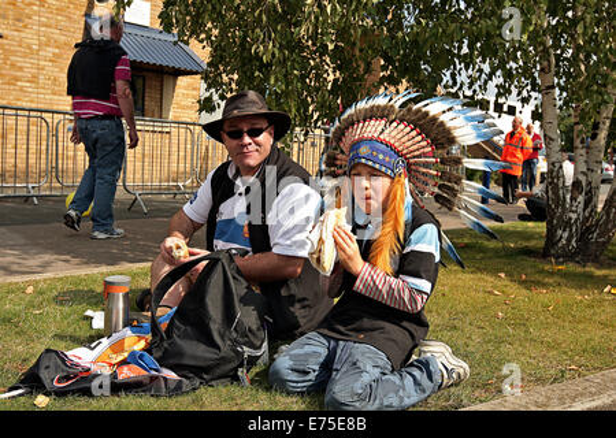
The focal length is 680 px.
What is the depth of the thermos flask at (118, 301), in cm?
421.9
